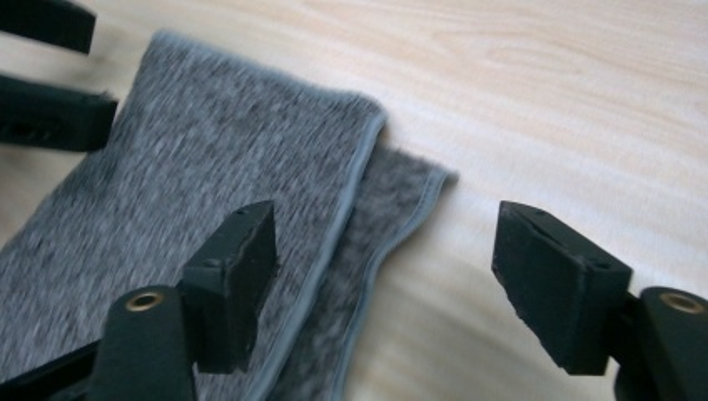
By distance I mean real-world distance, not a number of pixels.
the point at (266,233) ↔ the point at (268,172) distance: 5.5 cm
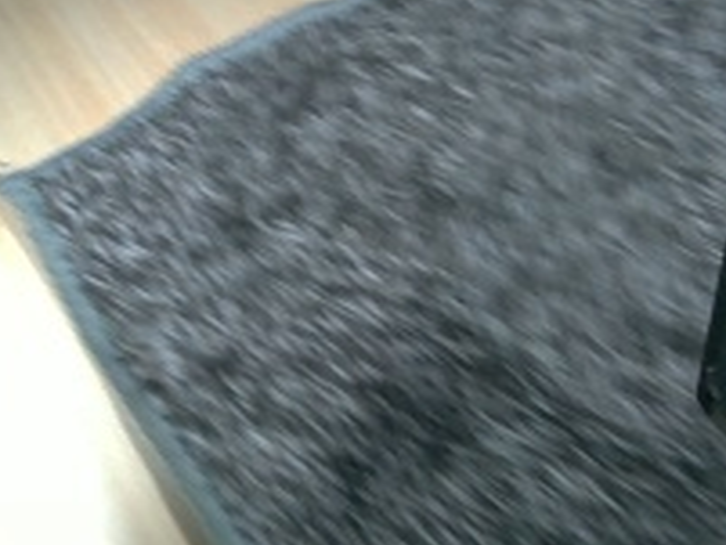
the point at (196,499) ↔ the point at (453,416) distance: 4.6 cm
